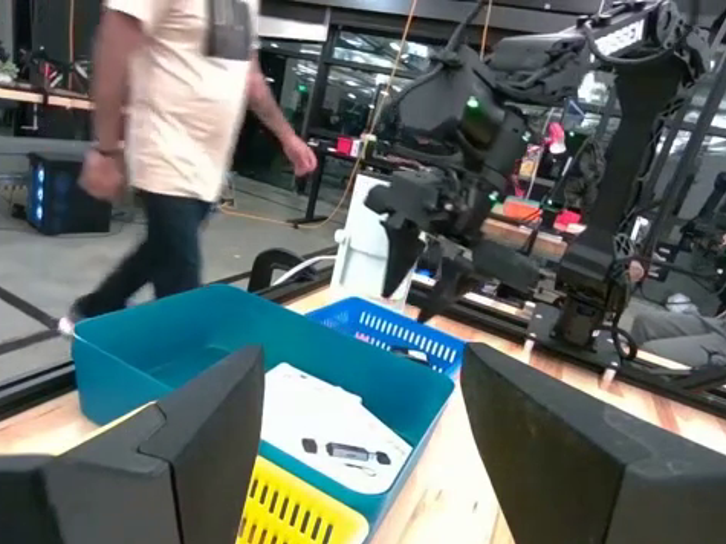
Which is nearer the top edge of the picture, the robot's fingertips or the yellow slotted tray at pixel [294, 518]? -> The robot's fingertips
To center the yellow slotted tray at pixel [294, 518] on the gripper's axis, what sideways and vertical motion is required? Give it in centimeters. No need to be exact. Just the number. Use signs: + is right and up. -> -3, -16
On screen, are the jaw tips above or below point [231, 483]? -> Above
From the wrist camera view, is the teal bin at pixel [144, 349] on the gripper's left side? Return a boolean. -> True
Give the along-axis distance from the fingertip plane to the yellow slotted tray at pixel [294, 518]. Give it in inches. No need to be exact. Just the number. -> 4
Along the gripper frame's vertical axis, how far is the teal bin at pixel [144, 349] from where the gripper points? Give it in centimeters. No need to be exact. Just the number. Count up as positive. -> -15
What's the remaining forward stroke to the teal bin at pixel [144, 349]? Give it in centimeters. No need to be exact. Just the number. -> 29
